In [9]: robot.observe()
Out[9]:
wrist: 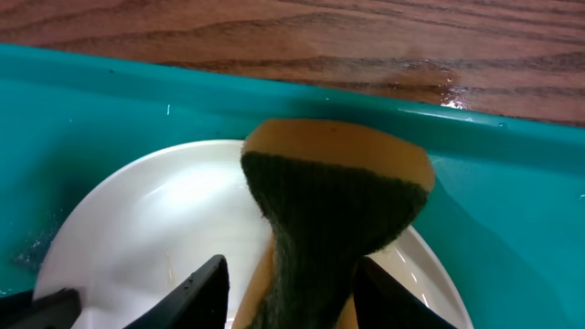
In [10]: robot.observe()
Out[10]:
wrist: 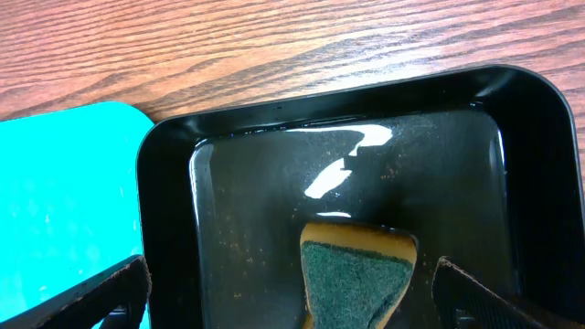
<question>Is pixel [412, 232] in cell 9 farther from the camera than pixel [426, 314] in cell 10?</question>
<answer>No</answer>
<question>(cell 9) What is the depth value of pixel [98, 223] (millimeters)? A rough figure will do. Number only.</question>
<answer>135</answer>
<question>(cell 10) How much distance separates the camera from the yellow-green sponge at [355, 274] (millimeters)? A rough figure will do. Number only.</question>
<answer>134</answer>
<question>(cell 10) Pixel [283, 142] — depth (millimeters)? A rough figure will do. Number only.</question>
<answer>170</answer>
